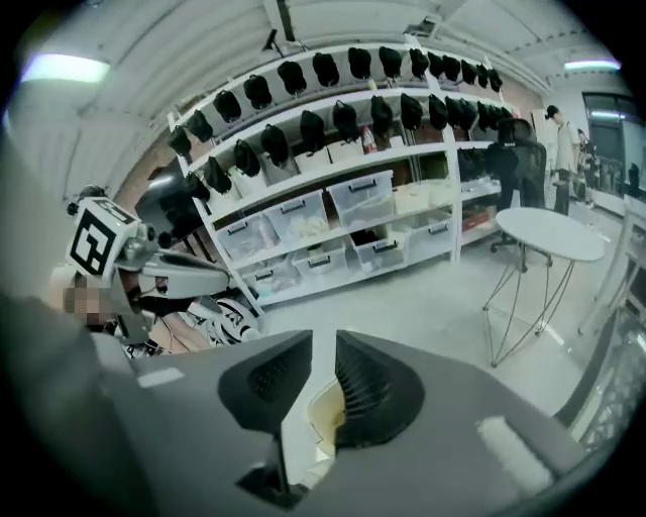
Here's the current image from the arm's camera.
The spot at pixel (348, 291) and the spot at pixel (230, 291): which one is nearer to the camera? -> The spot at pixel (348, 291)
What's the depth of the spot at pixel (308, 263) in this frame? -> About 1.14 m
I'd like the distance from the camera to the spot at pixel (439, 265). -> About 1.25 m
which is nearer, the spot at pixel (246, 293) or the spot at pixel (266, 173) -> The spot at pixel (266, 173)
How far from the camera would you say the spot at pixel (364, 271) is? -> About 1.17 m
